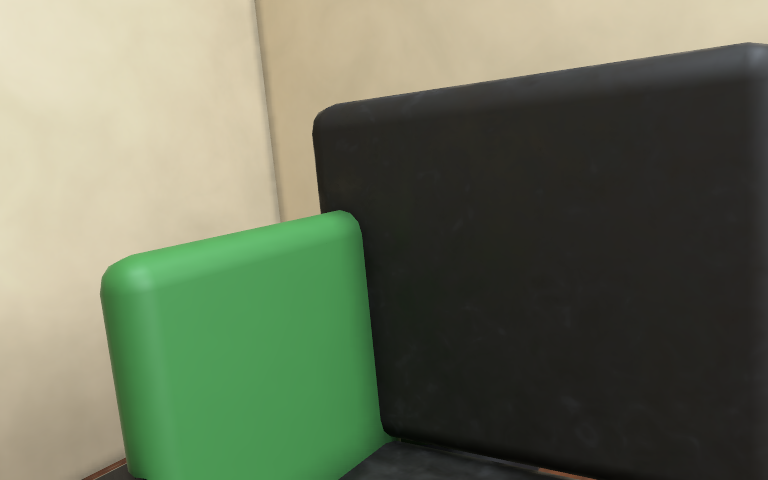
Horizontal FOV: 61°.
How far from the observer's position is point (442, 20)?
2075 mm

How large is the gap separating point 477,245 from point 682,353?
22.3cm

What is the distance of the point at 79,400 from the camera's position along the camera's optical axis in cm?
192.3

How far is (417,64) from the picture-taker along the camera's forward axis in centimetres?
215.3

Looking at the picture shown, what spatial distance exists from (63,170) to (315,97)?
36.33 inches

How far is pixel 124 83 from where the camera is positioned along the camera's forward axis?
80.44 inches

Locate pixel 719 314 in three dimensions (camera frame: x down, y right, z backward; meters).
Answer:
(0.066, 0.296, -0.572)

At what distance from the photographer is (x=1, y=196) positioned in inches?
68.52

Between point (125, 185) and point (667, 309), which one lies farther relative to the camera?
point (125, 185)

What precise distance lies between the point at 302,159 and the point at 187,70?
52.7 centimetres

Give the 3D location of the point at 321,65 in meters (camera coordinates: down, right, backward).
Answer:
(-0.640, -0.229, -2.376)

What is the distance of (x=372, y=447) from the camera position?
798mm

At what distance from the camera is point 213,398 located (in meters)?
0.59

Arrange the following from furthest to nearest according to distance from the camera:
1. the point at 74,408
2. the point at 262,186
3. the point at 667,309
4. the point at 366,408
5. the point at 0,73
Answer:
1. the point at 262,186
2. the point at 74,408
3. the point at 0,73
4. the point at 366,408
5. the point at 667,309

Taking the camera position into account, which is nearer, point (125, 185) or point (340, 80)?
point (125, 185)

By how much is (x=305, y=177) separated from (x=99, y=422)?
111.4cm

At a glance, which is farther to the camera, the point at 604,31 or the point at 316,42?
the point at 316,42

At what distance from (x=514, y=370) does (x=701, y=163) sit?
11.06 inches

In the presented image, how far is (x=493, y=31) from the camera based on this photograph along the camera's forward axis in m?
1.99

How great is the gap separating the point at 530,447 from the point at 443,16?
5.453 feet

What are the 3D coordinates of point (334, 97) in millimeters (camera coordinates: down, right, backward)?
(-521, -181, -2367)

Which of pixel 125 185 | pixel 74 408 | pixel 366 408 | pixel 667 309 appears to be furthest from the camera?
pixel 125 185

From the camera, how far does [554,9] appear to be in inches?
73.73
